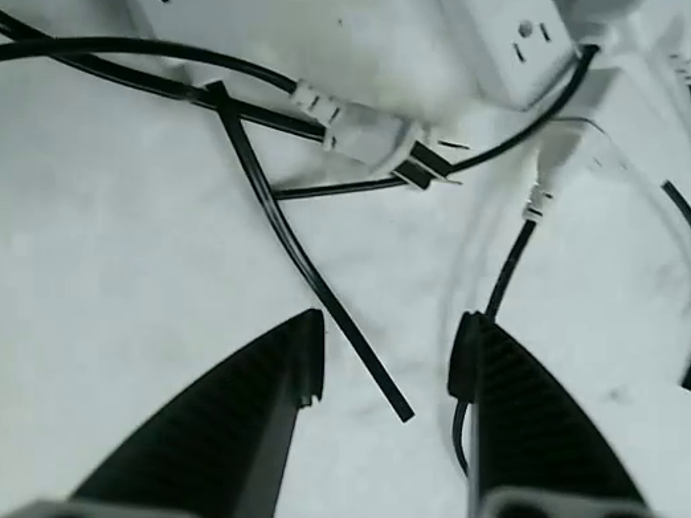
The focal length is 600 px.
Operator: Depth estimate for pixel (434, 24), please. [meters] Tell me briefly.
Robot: Its depth is about 0.21 metres.
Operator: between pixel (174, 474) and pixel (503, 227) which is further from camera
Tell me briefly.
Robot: Pixel (503, 227) lies farther out.
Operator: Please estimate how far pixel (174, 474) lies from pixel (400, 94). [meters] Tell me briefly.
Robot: roughly 0.16 metres
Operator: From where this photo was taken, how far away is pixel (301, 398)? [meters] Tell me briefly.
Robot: 0.12 metres or so.
